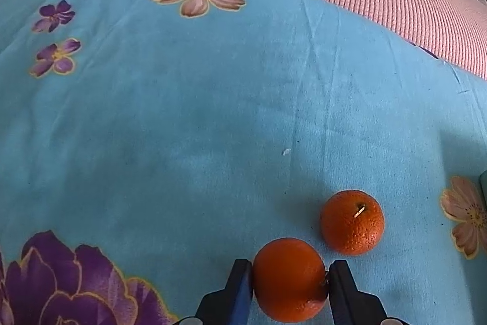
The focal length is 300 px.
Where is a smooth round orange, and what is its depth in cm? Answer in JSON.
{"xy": [288, 273], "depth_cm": 11.1}
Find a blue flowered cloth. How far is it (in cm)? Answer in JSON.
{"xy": [112, 132], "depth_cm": 15.5}
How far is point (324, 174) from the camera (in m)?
0.187
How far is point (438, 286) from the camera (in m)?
0.174
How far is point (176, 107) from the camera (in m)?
0.175
